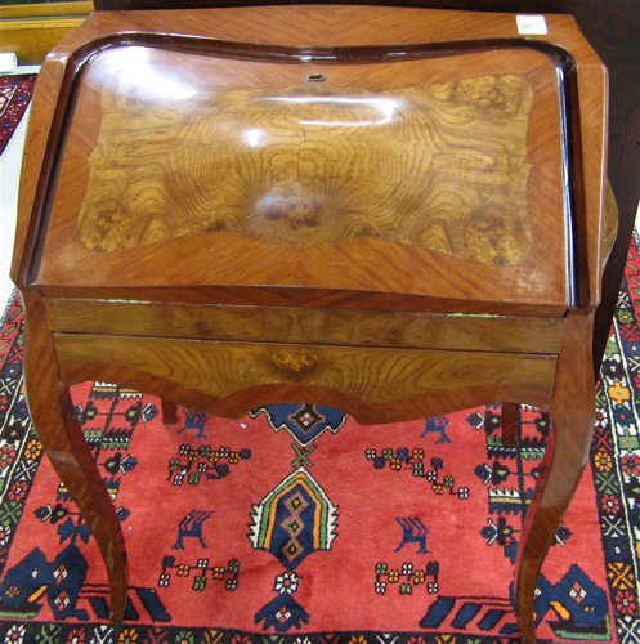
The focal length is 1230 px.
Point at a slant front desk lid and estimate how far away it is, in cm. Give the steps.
Pixel: (314, 161)
Edges: (52, 157), (577, 165)
Span in pixels = √((577 - 52)² + (165 - 157)²) = 525 px
Actual span ≈ 65.4 cm
Distance from the camera = focal length × actual span / span in pixels = 1230 × 65.4 / 525 = 153.2 cm
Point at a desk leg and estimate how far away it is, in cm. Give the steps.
Pixel: (71, 446)
Edges: (22, 294), (122, 616)
Span in pixels = √((122 - 22)² + (616 - 294)²) = 337 px
Actual span ≈ 44.5 cm
Distance from the camera = focal length × actual span / span in pixels = 1230 × 44.5 / 337 = 162.4 cm
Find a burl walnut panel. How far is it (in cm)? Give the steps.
Pixel: (318, 168)
Edges: (90, 171), (527, 164)
Span in pixels = √((527 - 90)² + (171 - 164)²) = 437 px
Actual span ≈ 54.3 cm
Distance from the camera = focal length × actual span / span in pixels = 1230 × 54.3 / 437 = 152.8 cm
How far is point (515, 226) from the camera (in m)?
1.469
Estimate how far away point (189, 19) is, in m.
1.670
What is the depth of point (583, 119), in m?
1.499
